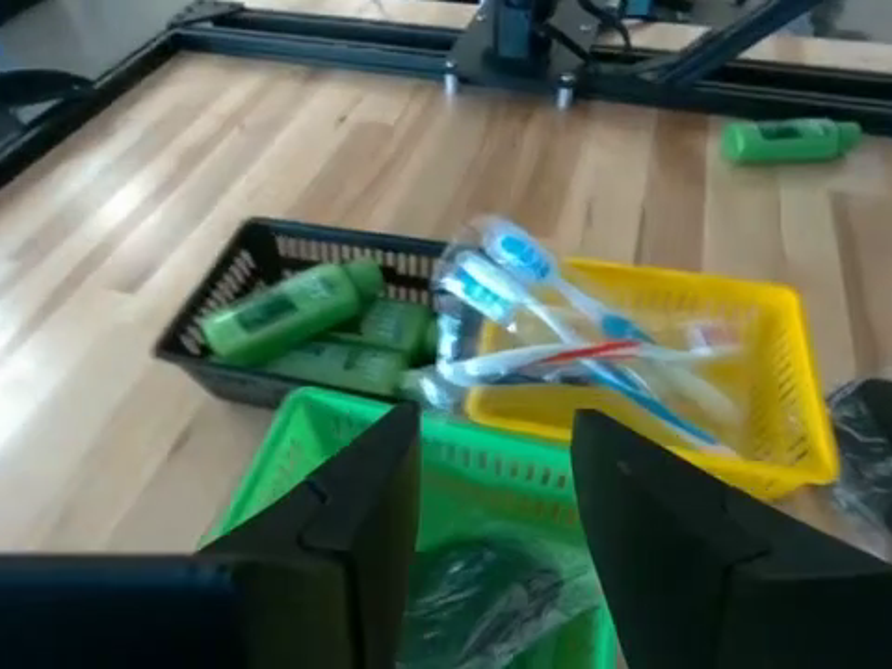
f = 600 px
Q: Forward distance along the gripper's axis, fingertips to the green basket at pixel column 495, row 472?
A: 13.9 cm.
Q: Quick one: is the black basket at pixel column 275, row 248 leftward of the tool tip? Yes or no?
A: Yes.
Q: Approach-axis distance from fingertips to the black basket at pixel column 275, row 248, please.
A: 26.8 cm.
